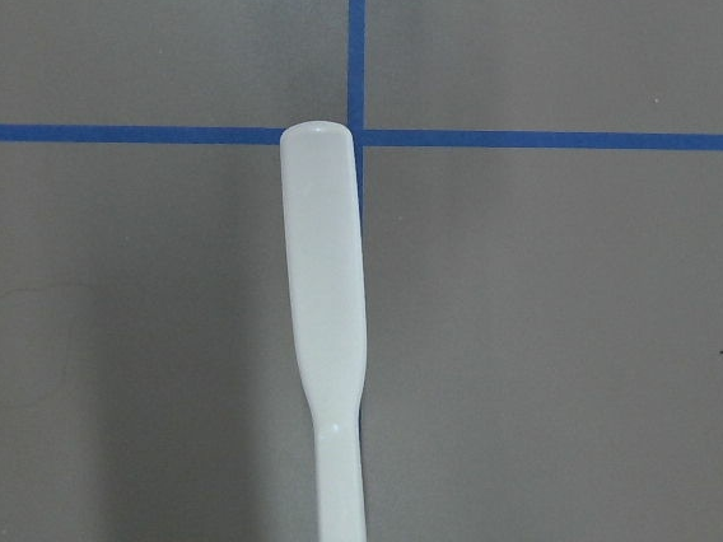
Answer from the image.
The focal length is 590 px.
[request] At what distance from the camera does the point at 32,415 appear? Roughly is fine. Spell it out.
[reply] Thirty-five centimetres
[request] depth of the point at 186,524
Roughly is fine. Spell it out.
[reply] Thirty-five centimetres
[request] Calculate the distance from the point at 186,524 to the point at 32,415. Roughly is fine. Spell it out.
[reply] Eleven centimetres
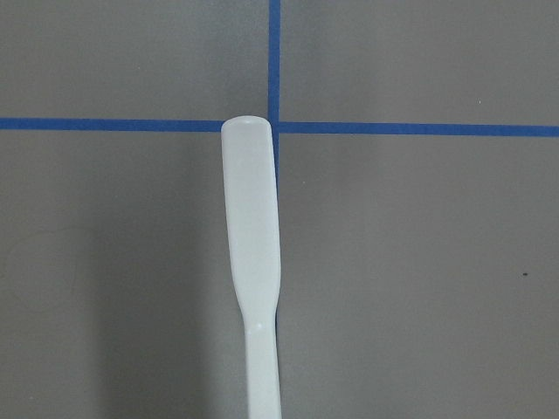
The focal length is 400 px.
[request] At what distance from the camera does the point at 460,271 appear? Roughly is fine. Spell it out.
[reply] Thirty-six centimetres
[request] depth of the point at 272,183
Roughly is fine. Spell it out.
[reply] Thirty centimetres
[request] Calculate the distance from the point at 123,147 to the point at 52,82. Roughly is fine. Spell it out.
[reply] Eight centimetres
